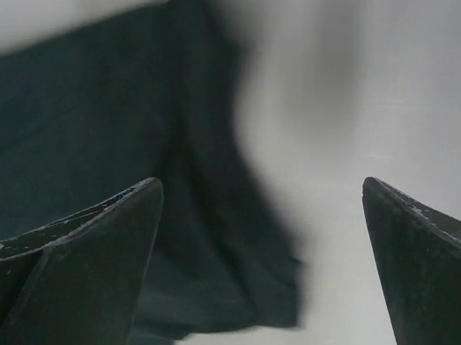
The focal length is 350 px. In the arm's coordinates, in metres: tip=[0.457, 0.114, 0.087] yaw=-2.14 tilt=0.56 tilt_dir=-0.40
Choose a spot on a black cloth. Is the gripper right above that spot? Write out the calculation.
Black cloth: at (118, 102)
Going straight down, the gripper lands at: (274, 139)
Offset right in the picture ≈ -0.095 m
Offset up in the picture ≈ 0.020 m
Picture right, in the arm's axes = (cos(yaw), sin(yaw)) = (cos(-2.14), sin(-2.14)) = (-0.539, -0.842)
Picture up, in the arm's axes = (-sin(yaw), cos(yaw)) = (0.842, -0.539)
Move = offset right * picture right + offset up * picture up = -0.095 * (-0.539, -0.842) + 0.020 * (0.842, -0.539) = (0.068, 0.069) m
New position = tip + move = (0.457, 0.114) + (0.068, 0.069) = (0.525, 0.183) m
Distance to move = sqrt(0.068^2 + 0.069^2) = 0.097 m
Lined up (within 0.02 m)? 0.097 >= 0.02, so no
